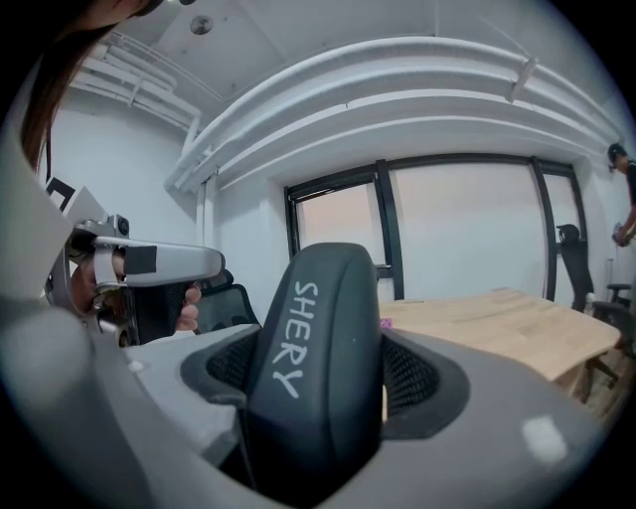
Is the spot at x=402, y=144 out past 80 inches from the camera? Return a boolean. false
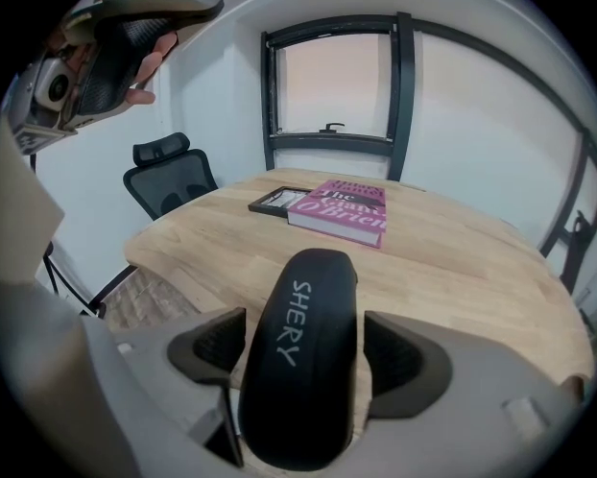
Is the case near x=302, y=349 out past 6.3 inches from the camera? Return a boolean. false
